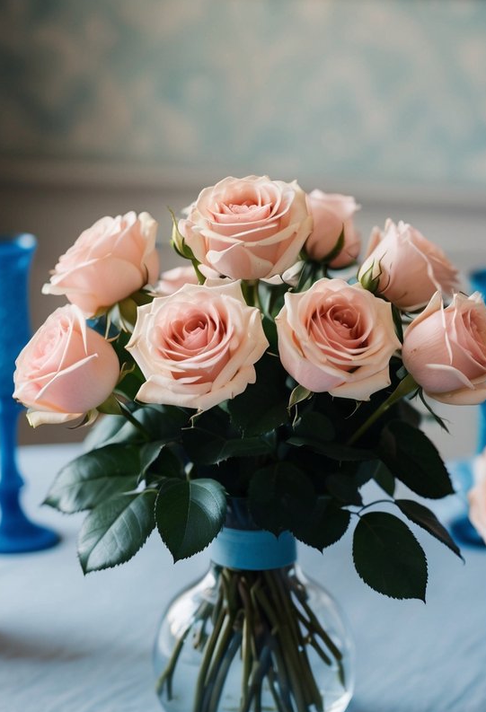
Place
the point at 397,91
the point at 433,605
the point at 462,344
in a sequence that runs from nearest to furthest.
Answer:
1. the point at 462,344
2. the point at 433,605
3. the point at 397,91

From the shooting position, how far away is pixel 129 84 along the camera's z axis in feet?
9.33

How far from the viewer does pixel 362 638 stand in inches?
45.5

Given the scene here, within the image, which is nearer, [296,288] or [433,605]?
[296,288]

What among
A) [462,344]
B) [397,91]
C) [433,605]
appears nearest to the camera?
[462,344]

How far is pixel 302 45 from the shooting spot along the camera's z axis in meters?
2.79

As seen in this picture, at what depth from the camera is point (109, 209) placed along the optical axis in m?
2.90

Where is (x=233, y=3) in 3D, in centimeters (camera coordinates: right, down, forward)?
(-2, -83, 279)

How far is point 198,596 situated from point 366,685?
0.21 metres

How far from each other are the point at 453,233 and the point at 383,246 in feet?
6.49

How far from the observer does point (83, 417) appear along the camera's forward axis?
2.89 ft

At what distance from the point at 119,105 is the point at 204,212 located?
208cm

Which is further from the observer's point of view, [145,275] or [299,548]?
[299,548]

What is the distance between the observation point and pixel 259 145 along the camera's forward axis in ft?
9.37

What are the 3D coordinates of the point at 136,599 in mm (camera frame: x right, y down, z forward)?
(-114, 259, 1233)

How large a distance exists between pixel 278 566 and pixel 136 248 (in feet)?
0.90

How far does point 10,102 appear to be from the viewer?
2.86 metres

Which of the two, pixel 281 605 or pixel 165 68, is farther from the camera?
pixel 165 68

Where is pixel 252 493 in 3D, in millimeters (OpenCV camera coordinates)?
(7, 99, 838)

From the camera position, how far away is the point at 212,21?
2.80 meters

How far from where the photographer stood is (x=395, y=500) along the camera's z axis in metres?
0.88

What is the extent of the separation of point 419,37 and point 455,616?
1874 mm

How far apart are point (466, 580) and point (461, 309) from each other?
1.82 ft
